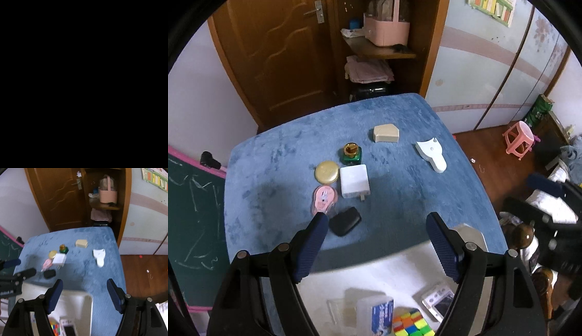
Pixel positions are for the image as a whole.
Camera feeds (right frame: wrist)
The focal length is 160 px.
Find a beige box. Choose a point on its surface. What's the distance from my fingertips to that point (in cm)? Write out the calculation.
Where the fingertips would meet: pixel (375, 214), depth ≈ 13.1 cm
Beige box: pixel (386, 133), depth ≈ 34.8 cm
Forward = object depth - fingertip depth = 34.8 - 13.1 = 21.7 cm
Right of the fingertips ≈ 2.4 cm
Down from the fingertips ≈ -12.5 cm
Total distance = √(forward² + right² + down²) = √(21.7² + 2.4² + (-12.5)²) = 25.2 cm
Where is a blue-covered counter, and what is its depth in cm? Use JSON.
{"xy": [401, 194], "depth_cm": 31.1}
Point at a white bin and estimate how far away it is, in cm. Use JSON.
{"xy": [375, 274], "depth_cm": 24.2}
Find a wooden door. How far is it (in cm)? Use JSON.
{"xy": [284, 51], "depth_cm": 73.0}
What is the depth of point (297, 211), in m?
0.288
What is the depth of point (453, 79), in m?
0.683
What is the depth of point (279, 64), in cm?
79.6
